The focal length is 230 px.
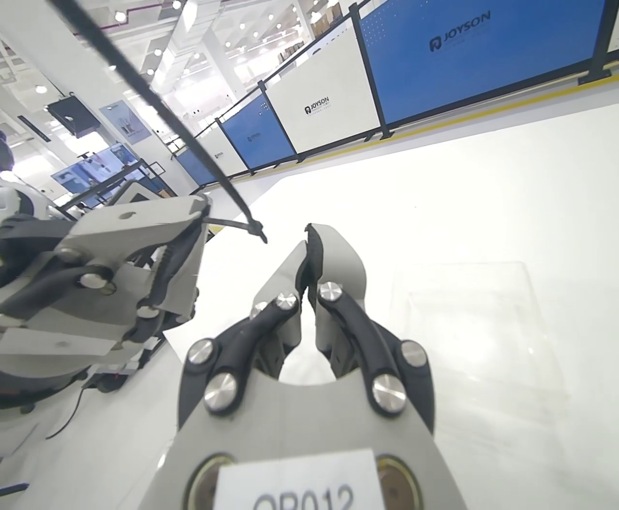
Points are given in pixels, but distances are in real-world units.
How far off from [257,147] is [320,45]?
1533 mm

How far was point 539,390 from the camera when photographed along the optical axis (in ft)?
0.46

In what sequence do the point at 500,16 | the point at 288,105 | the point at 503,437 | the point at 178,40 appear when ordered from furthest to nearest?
the point at 178,40
the point at 288,105
the point at 500,16
the point at 503,437

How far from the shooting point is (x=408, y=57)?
5.849ft

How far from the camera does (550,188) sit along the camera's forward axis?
0.25 metres

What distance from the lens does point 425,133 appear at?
1.87 meters

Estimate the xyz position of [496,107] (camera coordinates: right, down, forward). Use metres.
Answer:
(1.385, -1.030, 1.656)

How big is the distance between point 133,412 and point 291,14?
712.6cm

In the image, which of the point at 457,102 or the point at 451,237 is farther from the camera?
the point at 457,102

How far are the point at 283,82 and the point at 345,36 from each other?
809mm

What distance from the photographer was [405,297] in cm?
23.5

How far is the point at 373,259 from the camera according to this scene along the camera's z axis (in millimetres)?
301

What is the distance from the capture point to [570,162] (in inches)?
10.42

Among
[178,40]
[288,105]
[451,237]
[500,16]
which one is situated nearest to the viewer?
[451,237]

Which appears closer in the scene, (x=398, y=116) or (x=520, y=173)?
(x=520, y=173)

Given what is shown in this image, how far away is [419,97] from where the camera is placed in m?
1.94

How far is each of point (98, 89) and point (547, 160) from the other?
18.749ft

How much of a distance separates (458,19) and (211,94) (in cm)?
561.2

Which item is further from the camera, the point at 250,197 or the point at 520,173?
the point at 250,197

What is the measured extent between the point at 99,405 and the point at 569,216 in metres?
2.32

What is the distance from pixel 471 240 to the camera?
0.824 ft

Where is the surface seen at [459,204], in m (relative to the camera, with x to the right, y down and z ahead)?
(0.202, -0.055, 0.303)

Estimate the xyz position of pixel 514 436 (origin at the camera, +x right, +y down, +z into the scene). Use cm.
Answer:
(12.2, 11.8, 13.1)
